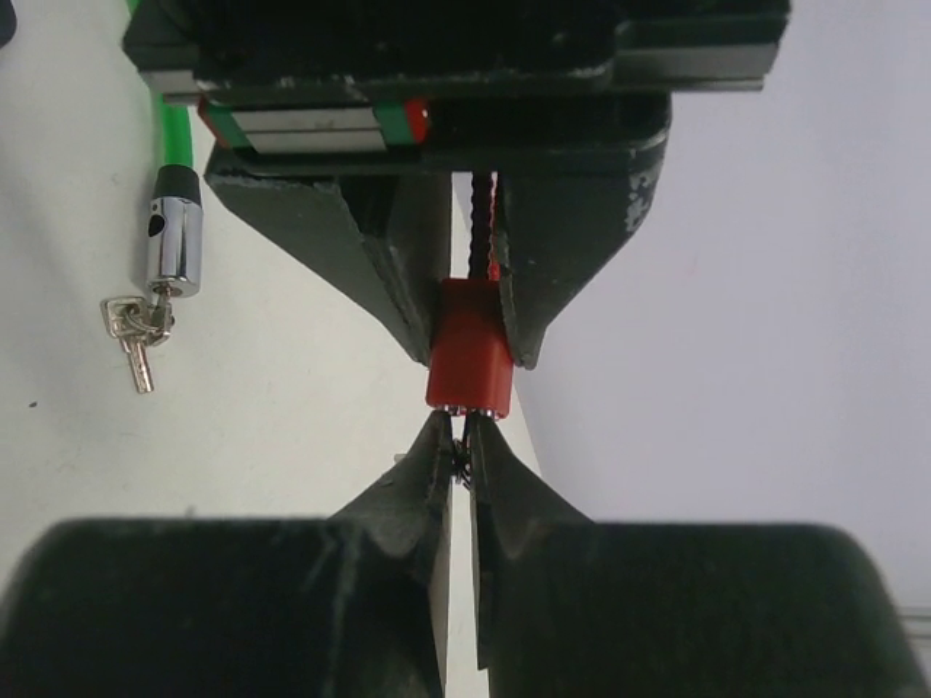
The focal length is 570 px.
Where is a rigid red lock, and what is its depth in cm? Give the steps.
Pixel: (470, 359)
Opposite edges: (466, 411), (483, 280)
Span in the image = sqrt((483 - 466)^2 + (411 - 280)^2) = 132 px
Actual span: about 3.1 cm
Depth = focal length * actual span / span in the image = 570 * 3.1 / 132 = 13.4 cm
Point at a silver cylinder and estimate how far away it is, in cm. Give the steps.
Pixel: (176, 218)
Opposite edges: (173, 297), (176, 197)
Span in the image = sqrt((176 - 173)^2 + (297 - 197)^2) = 100 px
Actual span: about 4.4 cm
Depth = focal length * actual span / span in the image = 570 * 4.4 / 100 = 25.1 cm
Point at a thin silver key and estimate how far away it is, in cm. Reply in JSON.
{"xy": [118, 309], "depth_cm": 23.1}
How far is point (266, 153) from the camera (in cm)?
7.7
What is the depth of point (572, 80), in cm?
6.2
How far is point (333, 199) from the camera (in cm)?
8.4
